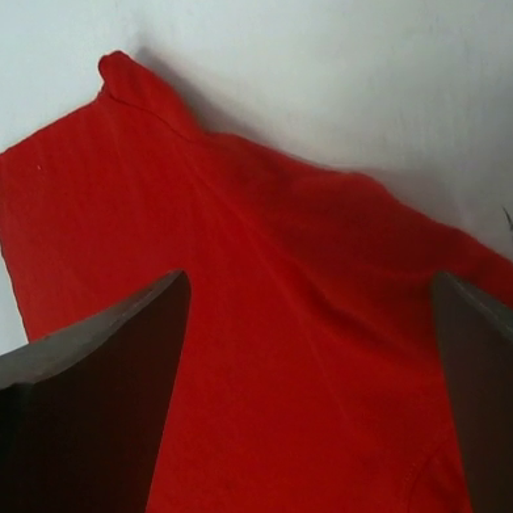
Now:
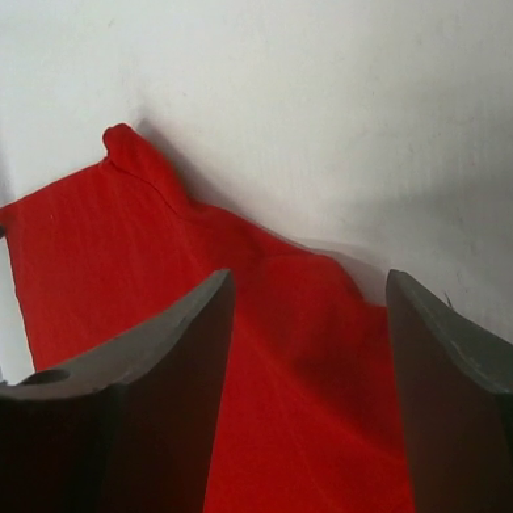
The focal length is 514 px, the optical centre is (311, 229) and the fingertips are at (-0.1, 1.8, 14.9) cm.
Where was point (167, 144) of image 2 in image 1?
[171, 71]
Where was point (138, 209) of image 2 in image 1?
[139, 145]
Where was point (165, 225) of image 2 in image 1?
[172, 159]
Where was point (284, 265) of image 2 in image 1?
[313, 187]
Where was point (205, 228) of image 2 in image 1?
[219, 157]
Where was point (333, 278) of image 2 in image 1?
[373, 197]
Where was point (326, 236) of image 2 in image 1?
[361, 155]
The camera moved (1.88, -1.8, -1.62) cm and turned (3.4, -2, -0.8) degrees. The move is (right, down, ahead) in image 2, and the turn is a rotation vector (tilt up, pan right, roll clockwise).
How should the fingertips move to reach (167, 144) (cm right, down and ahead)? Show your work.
Same point in image 1: (171, 71)
Lens distortion: small
With the camera's turn undone = (171, 71) rotated by (-3.4, 2, 0.8) degrees = (194, 103)
Shift in y = 103 - 144 = -41 px
Pixels from centre = 103 - 229 = -126 px
Depth = (focal length · move down - pixels from centre · move ahead) / shift = (514 · (-1.8) - (-126) · (-1.62)) / (-41) = (-925.2 - 204.12) / (-41) = -1129.32 / (-41) = 27.5 cm
Right of the camera = (x - centre x) · depth / focal length = (167 - 311) · 27.5 / 514 = -7.7 cm
Down from the camera = (y - centre y) · depth / focal length = (144 - 229) · 27.5 / 514 = -4.5 cm
Offset = (right, down, depth) - fingertips = (-7.7, -4.5, 27.5) - (-0.1, 1.8, 14.9) = (-7.6, -6.3, 12.6) cm
Would the fingertips close on that exact spot? no
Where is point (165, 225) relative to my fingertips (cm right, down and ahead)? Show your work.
Same point in image 1: (172, 159)
Lens distortion: small
With the camera's turn undone = (172, 159) rotated by (-3.4, 2, 0.8) degrees = (193, 189)
Shift in y = 189 - 225 = -36 px
Pixels from centre = 189 - 229 = -40 px
Depth = (focal length · move down - pixels from centre · move ahead) / shift = (514 · (-1.8) - (-40) · (-1.62)) / (-36) = (-925.2 - 64.8) / (-36) = -990 / (-36) = 27.5 cm
Right of the camera = (x - centre x) · depth / focal length = (165 - 311) · 27.5 / 514 = -7.8 cm
Down from the camera = (y - centre y) · depth / focal length = (225 - 229) · 27.5 / 514 = -0.2 cm
Offset = (right, down, depth) - fingertips = (-7.8, -0.2, 27.5) - (-0.1, 1.8, 14.9) = (-7.7, -2.0, 12.6) cm
Would the fingertips close on that exact spot? no
